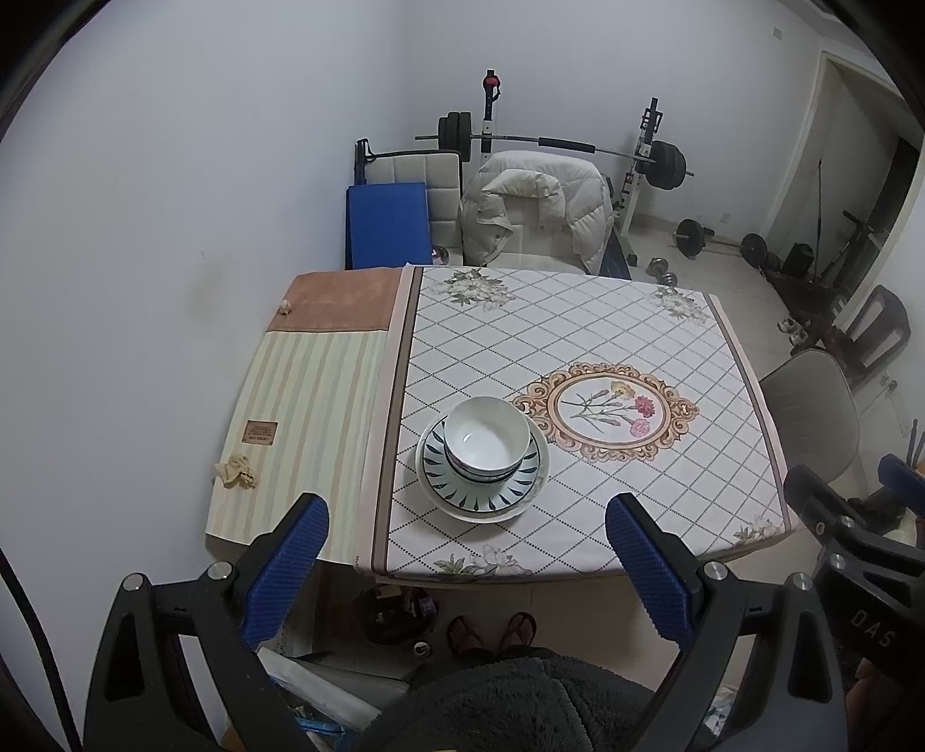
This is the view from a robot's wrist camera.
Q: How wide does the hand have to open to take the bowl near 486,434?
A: roughly 0.114 meters
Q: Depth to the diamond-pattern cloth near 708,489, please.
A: roughly 0.533 meters
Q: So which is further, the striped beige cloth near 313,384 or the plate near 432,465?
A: the striped beige cloth
